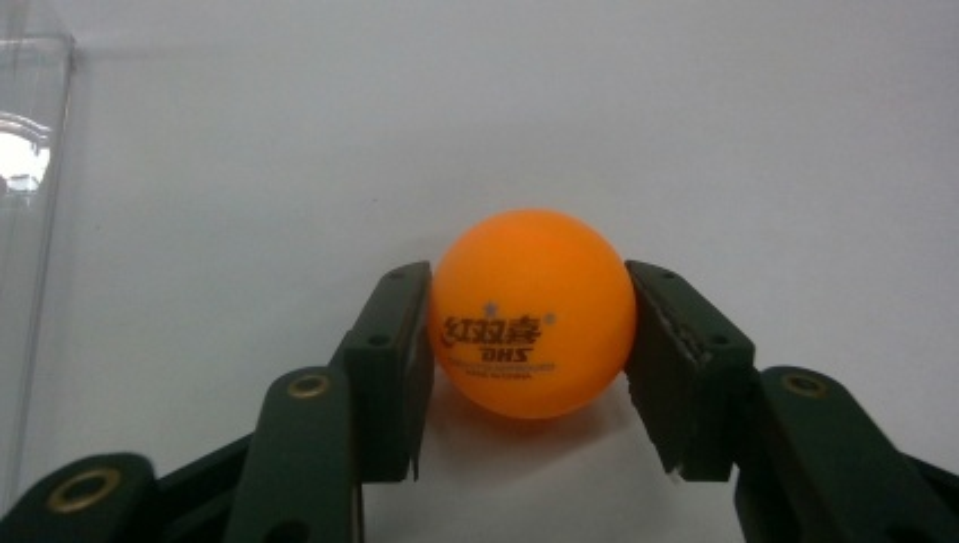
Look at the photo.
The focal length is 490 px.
the orange ball at <530, 324> observed depth:
67 millimetres
the orange ball at <530, 324>_width:
32 millimetres
